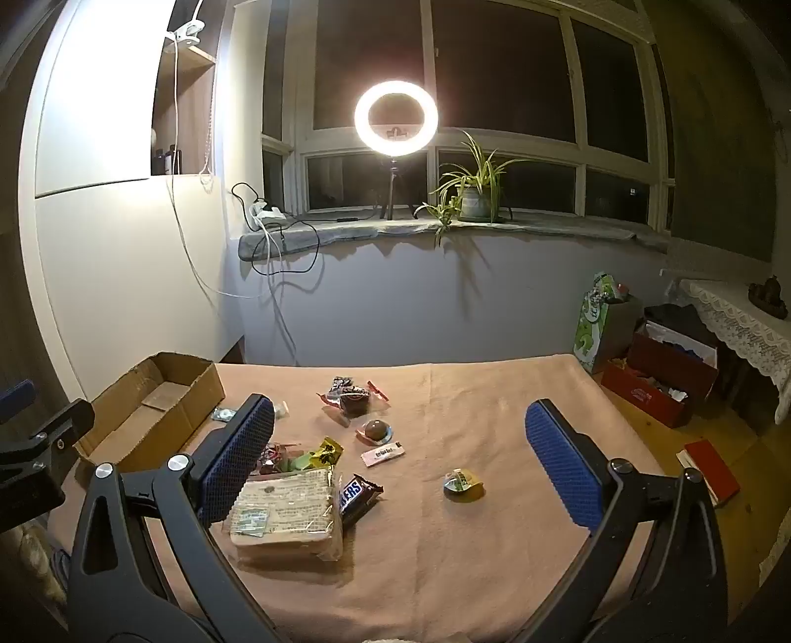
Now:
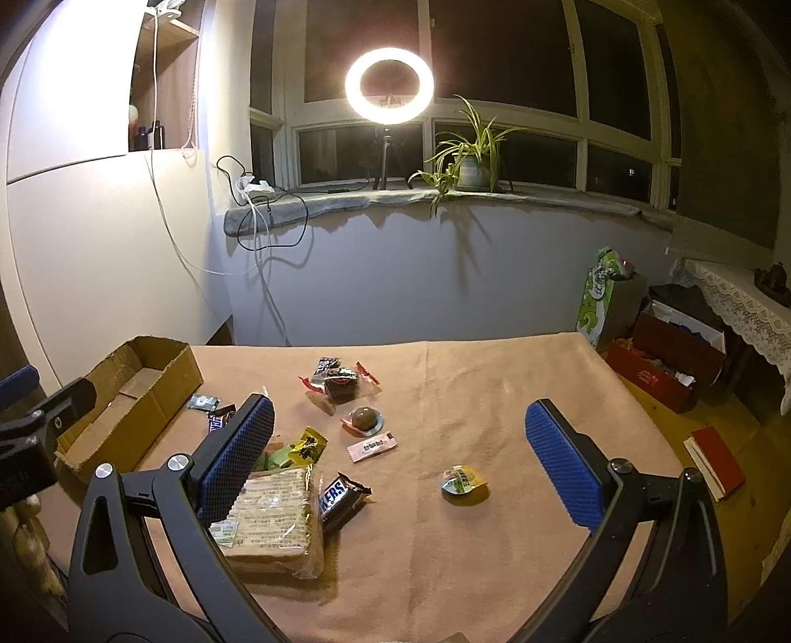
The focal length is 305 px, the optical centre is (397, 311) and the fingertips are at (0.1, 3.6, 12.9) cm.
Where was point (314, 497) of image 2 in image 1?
[336, 492]
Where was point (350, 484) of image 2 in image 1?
[365, 483]
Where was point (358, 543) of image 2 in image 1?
[371, 534]
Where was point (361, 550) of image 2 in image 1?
[373, 540]
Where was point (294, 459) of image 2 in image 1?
[315, 464]
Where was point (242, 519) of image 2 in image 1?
[273, 511]
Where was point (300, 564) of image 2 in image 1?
[324, 547]
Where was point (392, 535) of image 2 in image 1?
[401, 527]
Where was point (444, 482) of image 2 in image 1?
[445, 482]
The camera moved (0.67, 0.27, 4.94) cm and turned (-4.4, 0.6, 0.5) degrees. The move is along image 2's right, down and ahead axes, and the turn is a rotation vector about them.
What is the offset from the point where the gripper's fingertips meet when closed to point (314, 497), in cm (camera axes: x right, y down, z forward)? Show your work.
In image 1: (336, 492)
Lens distortion: large, but it has little effect on this depth
Without the rotation = (336, 492) rotated by (4.4, -0.6, -0.5) degrees = (337, 462)
Disparity in y = 462 - 497 = -35 px
Pixels from centre = 462 - 311 = 151 px
Depth = (focal length * move down - pixels from centre * move ahead) / disparity = (305 * 0.27 - 151 * 4.94) / (-35) = (82.35 - 745.94) / (-35) = -663.59 / (-35) = 19.0 cm
Right of the camera ≈ -6.2 cm
Down from the camera ≈ 13.9 cm
Offset = (right, down, depth) - fingertips = (-6.2, 13.9, 19.0) - (0.1, 3.6, 12.9) = (-6.3, 10.3, 6.1) cm
Between the fingers? no
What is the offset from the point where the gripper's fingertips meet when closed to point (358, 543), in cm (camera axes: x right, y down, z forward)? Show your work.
In image 1: (371, 534)
Lens distortion: large, but it has little effect on this depth
Without the rotation = (371, 534) rotated by (4.4, -0.6, -0.5) degrees = (371, 500)
Disparity in y = 500 - 543 = -43 px
Pixels from centre = 500 - 311 = 189 px
Depth = (focal length * move down - pixels from centre * move ahead) / disparity = (305 * 0.27 - 189 * 4.94) / (-43) = (82.35 - 933.66) / (-43) = -851.31 / (-43) = 19.8 cm
Right of the camera ≈ -3.3 cm
Down from the camera ≈ 19.4 cm
Offset = (right, down, depth) - fingertips = (-3.3, 19.4, 19.8) - (0.1, 3.6, 12.9) = (-3.4, 15.8, 6.9) cm
Between the fingers? no
